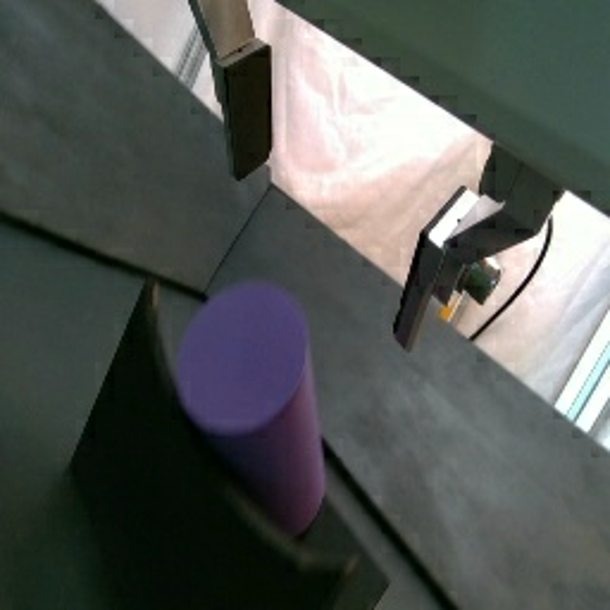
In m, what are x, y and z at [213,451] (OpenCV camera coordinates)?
(-0.030, 0.038, 0.132)

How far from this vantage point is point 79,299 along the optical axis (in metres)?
0.286

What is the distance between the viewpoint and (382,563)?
10.88 inches

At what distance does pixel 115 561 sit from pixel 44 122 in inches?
12.11

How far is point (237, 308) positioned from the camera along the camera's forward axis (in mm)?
149

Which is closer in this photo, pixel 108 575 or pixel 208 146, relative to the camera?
pixel 108 575

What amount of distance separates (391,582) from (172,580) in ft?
0.623

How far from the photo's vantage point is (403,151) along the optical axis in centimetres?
59.1

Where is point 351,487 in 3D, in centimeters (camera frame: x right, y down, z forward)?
(4.8, 12.1, 33.4)

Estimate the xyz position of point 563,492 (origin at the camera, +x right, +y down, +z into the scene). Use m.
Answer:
(0.234, 0.122, 0.325)

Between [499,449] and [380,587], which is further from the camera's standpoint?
[499,449]

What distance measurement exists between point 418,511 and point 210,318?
250 millimetres

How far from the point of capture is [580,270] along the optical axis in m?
0.464

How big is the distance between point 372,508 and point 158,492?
0.749ft

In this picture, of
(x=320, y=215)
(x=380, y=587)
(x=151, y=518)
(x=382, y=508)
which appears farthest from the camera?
(x=320, y=215)

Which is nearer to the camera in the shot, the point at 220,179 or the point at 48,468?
the point at 48,468

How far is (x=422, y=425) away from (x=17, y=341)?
327mm

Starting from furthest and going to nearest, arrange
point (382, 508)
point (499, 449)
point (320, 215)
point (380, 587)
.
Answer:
point (320, 215) → point (499, 449) → point (382, 508) → point (380, 587)

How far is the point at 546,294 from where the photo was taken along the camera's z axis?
0.478m

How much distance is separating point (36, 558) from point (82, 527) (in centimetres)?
2.0

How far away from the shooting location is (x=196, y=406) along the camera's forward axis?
0.130 meters

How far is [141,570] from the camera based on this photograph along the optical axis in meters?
0.139

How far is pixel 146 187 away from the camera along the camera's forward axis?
0.410 metres
